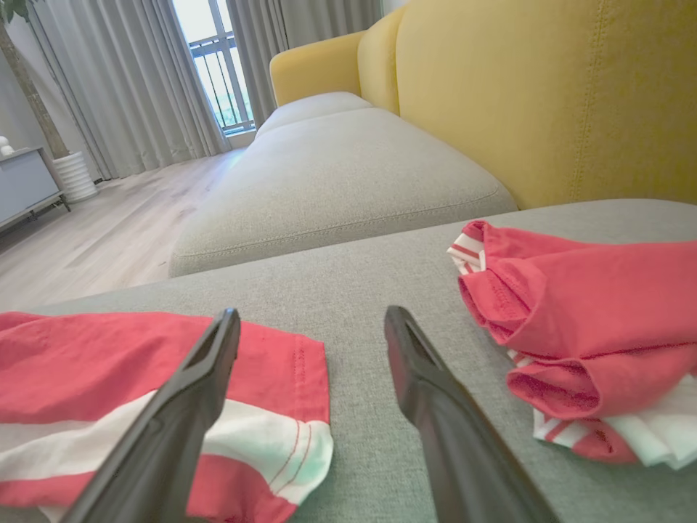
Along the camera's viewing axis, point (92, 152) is 3286 millimetres out.
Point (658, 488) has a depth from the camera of 134 millimetres.
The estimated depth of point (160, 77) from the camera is 3164 millimetres.
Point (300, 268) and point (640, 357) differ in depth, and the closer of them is point (640, 357).
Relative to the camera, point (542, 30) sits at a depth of 484 millimetres.
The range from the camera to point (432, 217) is 525 millimetres.
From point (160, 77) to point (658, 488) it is 3944 millimetres.
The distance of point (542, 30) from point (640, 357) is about 482 millimetres.
